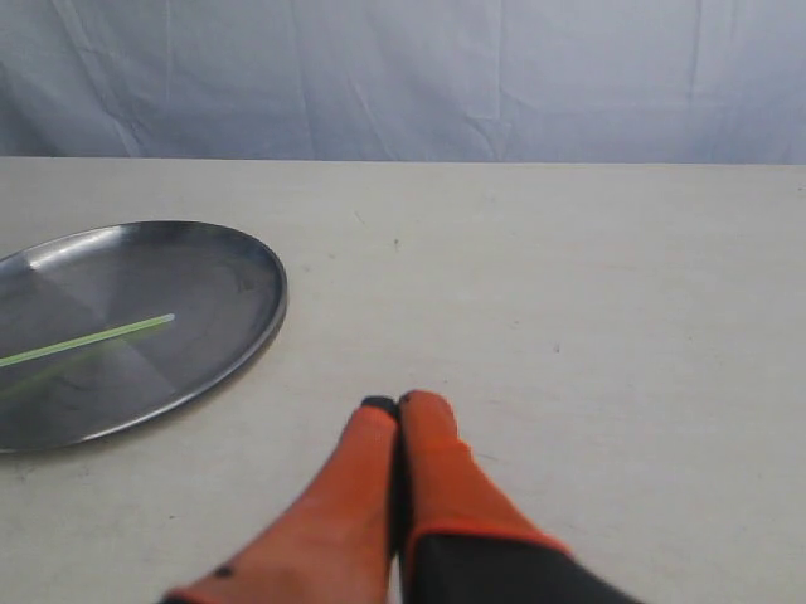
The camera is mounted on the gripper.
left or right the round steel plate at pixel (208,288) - Left
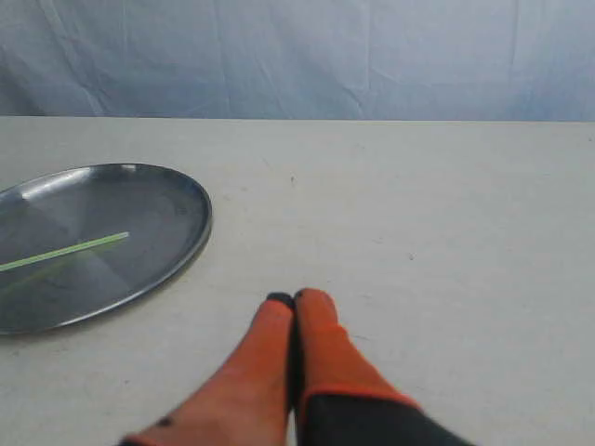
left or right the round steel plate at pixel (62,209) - Left
